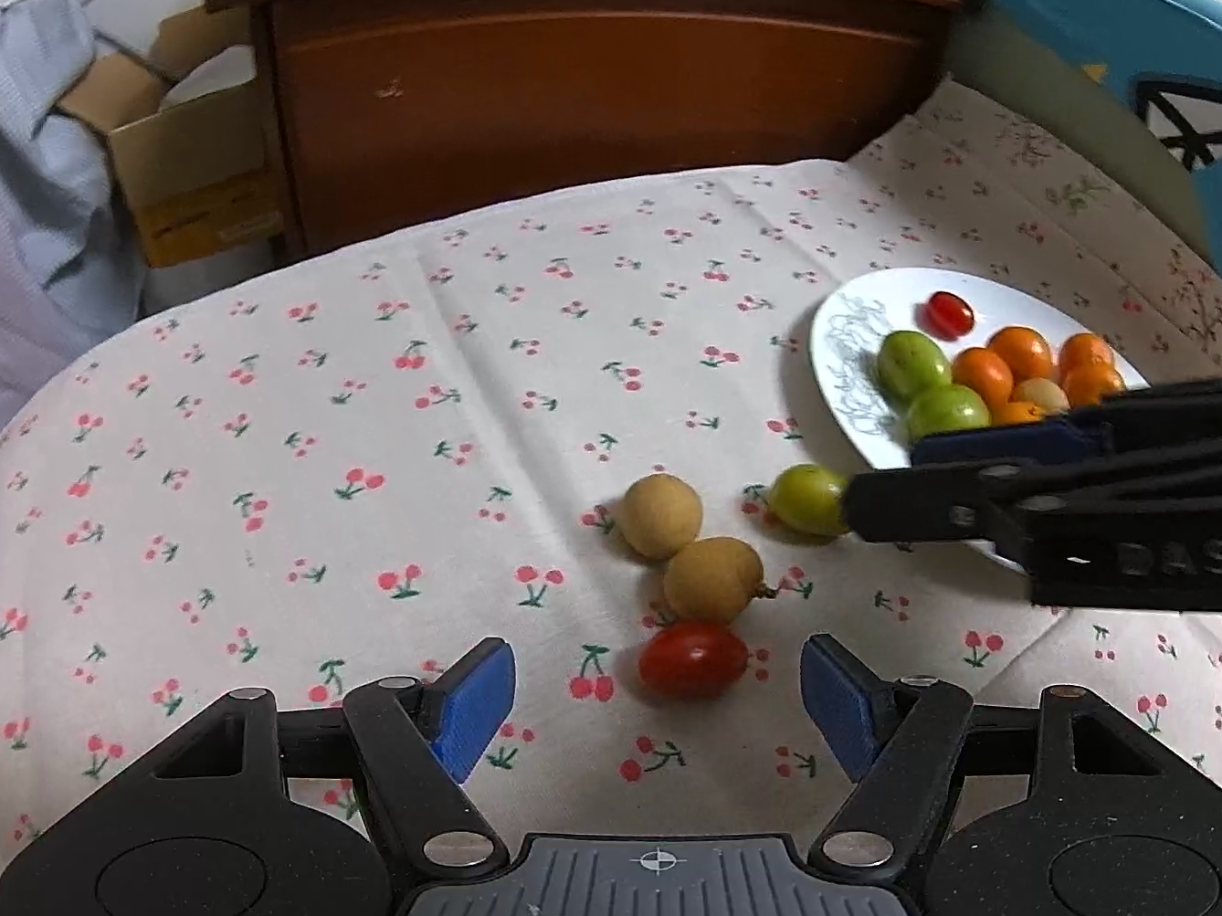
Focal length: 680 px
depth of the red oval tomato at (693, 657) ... 17.8 centimetres
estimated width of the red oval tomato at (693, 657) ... 3.1 centimetres
